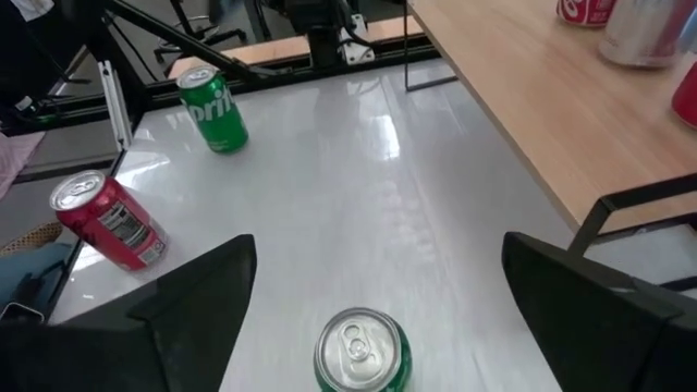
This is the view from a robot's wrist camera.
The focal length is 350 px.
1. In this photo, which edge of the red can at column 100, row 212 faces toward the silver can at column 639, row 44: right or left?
right
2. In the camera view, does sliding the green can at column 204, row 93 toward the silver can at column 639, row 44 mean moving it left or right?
right
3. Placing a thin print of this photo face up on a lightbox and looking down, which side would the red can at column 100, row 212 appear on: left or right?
left
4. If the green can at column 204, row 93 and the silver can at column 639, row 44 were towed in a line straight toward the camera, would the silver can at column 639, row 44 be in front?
yes
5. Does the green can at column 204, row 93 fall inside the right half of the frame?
no
